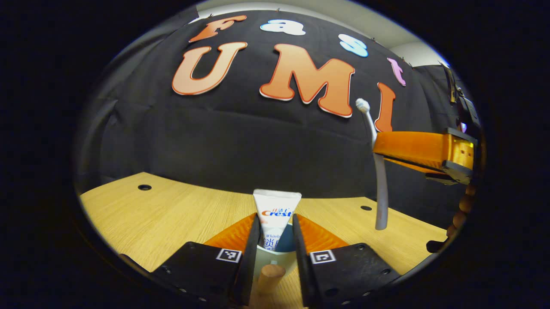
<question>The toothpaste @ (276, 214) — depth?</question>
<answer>13.0 cm</answer>
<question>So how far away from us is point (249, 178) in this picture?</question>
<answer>50.7 cm</answer>
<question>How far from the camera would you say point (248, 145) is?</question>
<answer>47.7 cm</answer>
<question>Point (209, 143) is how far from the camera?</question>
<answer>45.7 cm</answer>
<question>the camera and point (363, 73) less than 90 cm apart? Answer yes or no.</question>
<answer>Yes</answer>
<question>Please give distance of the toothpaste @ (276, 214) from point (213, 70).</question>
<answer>57.7 cm</answer>
